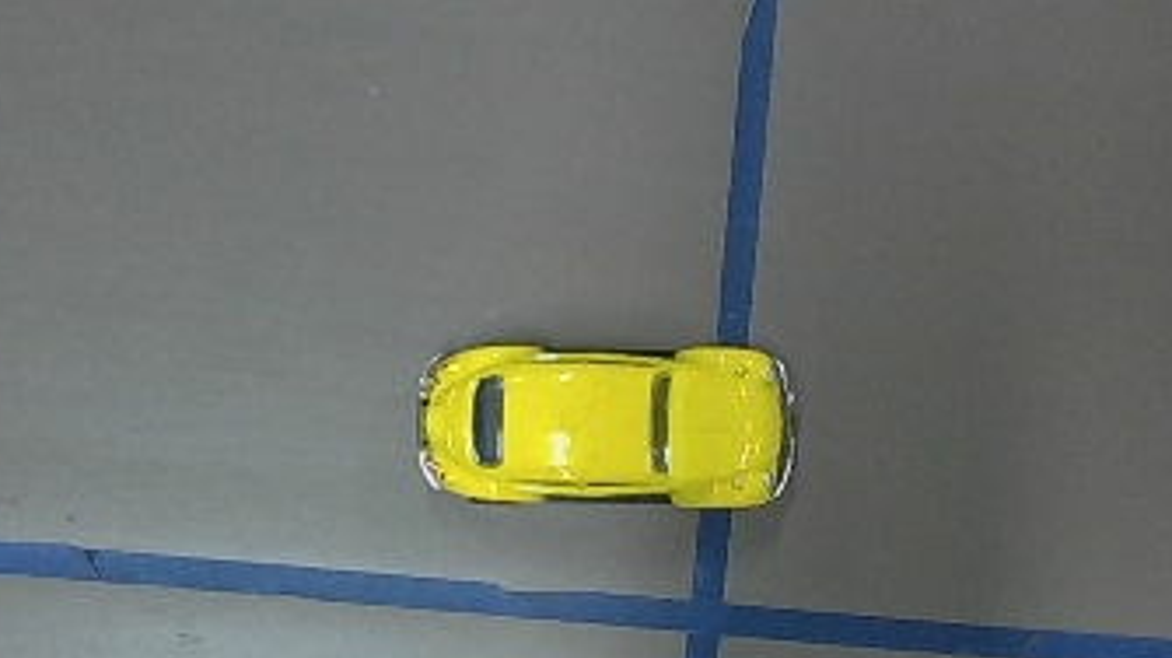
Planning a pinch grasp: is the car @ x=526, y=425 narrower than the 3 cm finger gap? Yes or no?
no

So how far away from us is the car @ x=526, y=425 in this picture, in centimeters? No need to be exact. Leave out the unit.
47

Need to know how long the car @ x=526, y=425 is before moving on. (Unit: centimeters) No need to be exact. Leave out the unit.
11

